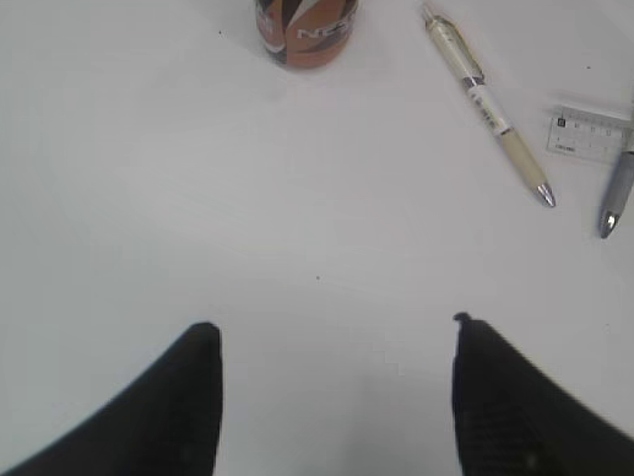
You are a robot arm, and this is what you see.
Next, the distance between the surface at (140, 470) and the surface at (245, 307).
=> 11.3 inches
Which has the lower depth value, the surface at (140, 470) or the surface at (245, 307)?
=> the surface at (140, 470)
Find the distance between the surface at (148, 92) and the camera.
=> 14.4 inches
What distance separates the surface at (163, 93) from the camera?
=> 14.4 inches
